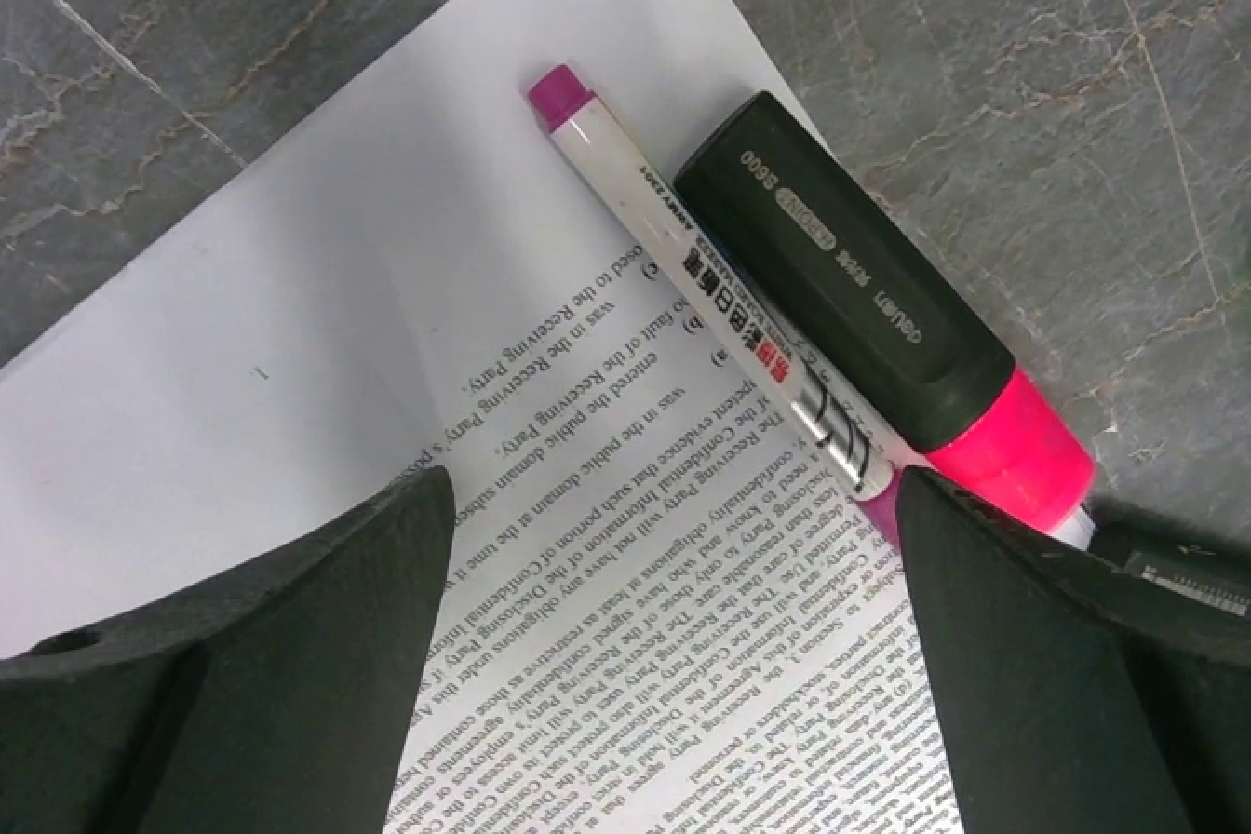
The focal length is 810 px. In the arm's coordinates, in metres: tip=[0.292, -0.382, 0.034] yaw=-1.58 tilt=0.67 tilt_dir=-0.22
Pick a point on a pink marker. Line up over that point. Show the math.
Pink marker: pixel (592, 140)
Where the gripper would land: (663, 467)
Error right in the image ≈ -0.013 m
Error up in the image ≈ 0.063 m
Image right, in the arm's axes = (cos(yaw), sin(yaw)) = (cos(-1.58), sin(-1.58)) = (-0.009, -1.000)
Image up, in the arm's axes = (-sin(yaw), cos(yaw)) = (1.000, -0.009)
Move = error right × image right + error up × image up = -0.013 × (-0.009, -1.000) + 0.063 × (1.000, -0.009) = (0.063, 0.012) m
Goal = tip + move = (0.292, -0.382) + (0.063, 0.012) = (0.355, -0.370) m
Distance to move = √(0.063² + 0.012²) = 0.064 m
Lined up already (within 0.02 m)? 0.064 ≥ 0.02, so no
